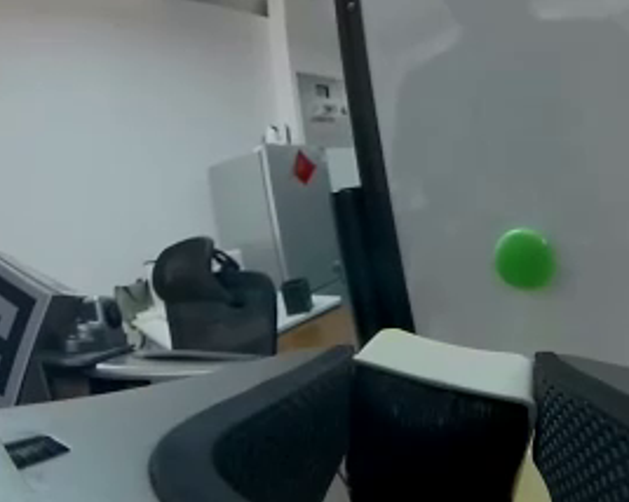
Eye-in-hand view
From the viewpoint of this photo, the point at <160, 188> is 2.60 metres away.
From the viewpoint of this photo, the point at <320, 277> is 2.50 metres away.
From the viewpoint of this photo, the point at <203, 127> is 2.73 metres away.
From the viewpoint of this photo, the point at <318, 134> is 3.05 metres away.
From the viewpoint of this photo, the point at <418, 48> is 0.19 metres away.
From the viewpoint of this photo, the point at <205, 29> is 2.67 metres away.
